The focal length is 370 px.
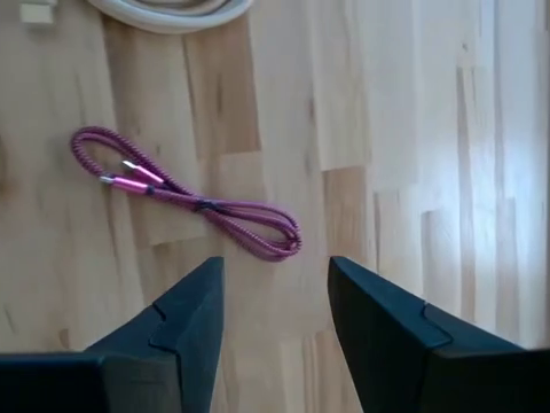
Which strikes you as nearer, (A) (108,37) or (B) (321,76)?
(A) (108,37)

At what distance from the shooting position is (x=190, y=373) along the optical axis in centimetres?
6.5

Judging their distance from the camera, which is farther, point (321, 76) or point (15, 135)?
point (321, 76)

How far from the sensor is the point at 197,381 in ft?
0.234

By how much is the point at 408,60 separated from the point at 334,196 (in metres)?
0.121

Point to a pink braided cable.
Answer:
(194,205)

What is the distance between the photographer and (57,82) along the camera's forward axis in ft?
0.627

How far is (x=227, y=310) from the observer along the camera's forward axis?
0.247m

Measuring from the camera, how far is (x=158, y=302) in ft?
0.242

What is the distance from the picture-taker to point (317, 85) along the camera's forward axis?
26.0 cm

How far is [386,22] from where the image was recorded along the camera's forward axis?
0.279 m

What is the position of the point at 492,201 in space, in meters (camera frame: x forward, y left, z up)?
(0.347, -0.194, 0.005)

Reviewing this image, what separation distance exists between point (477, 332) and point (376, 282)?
0.025 meters

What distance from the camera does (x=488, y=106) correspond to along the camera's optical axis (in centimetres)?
33.3

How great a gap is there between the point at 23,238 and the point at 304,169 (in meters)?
0.178

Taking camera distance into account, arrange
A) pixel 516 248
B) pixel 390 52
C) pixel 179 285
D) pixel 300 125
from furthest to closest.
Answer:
pixel 516 248
pixel 390 52
pixel 300 125
pixel 179 285

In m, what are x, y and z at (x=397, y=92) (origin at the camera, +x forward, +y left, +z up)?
(0.290, -0.092, 0.087)

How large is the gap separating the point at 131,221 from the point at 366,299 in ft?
0.560
